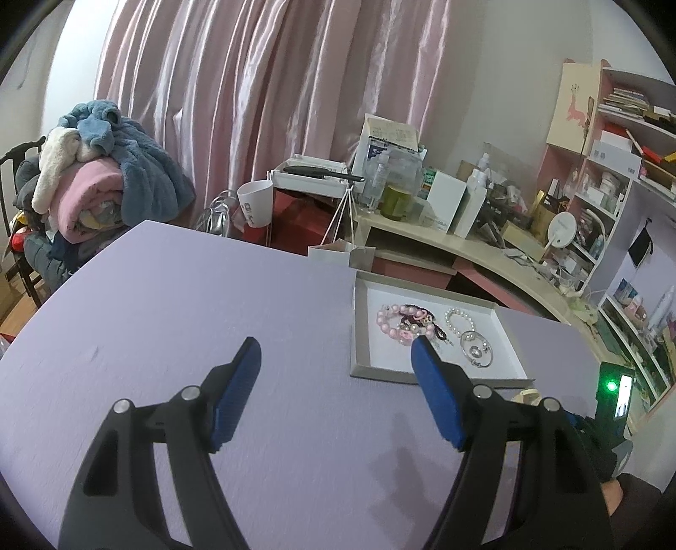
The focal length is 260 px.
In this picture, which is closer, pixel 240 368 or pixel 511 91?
pixel 240 368

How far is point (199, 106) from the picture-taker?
784mm

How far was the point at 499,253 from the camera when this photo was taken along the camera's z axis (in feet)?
2.78

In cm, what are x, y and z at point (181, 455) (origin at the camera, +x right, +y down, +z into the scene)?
(-4.0, 4.6, 4.6)

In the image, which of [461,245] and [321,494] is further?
[461,245]

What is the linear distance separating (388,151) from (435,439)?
77.3cm

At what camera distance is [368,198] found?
29.38 inches

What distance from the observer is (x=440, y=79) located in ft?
2.37

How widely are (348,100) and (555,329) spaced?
3.445 ft

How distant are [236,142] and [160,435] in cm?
105.1

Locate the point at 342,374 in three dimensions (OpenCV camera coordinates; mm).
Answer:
(6, 113, 287)

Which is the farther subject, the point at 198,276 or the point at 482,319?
the point at 482,319

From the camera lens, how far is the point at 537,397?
26.0cm

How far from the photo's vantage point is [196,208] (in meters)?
1.05

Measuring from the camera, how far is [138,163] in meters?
0.62

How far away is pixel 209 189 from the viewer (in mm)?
985

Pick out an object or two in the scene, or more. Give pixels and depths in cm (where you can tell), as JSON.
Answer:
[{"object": "green light", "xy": [611, 386]}, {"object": "white paper bag", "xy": [338, 254], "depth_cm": 69.1}, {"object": "tray", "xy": [359, 330]}]

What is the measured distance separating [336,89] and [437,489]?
111.1 centimetres
